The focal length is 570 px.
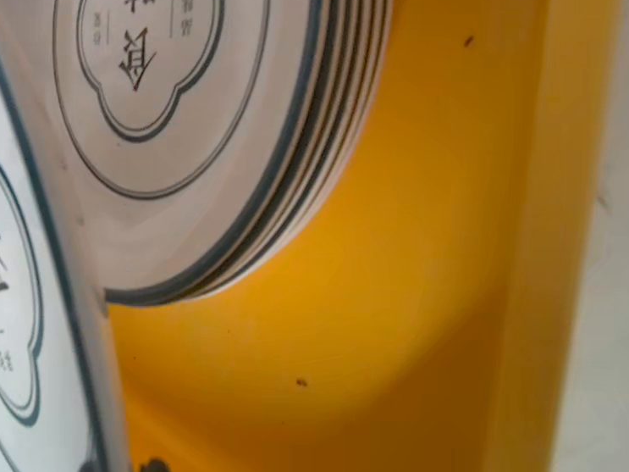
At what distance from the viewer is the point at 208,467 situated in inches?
8.97

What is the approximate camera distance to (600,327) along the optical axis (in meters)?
0.165

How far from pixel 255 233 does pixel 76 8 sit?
0.122m

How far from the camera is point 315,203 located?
0.166 m

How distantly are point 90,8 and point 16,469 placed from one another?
151mm

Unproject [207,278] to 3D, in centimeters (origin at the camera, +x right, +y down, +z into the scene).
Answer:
(-3.1, 1.1, 16.4)

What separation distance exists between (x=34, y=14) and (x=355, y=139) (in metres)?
0.150

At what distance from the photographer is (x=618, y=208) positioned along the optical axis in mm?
160

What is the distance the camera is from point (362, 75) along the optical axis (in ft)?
0.513

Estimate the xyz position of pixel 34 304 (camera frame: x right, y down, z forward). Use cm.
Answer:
(-5.7, 1.4, 10.9)

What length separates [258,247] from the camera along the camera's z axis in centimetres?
16.3

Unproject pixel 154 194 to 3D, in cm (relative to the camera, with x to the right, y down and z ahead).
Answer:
(-5.3, -1.2, 18.5)

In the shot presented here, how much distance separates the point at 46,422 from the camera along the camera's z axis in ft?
0.391

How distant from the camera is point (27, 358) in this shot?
0.118 m

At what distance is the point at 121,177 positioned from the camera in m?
0.196
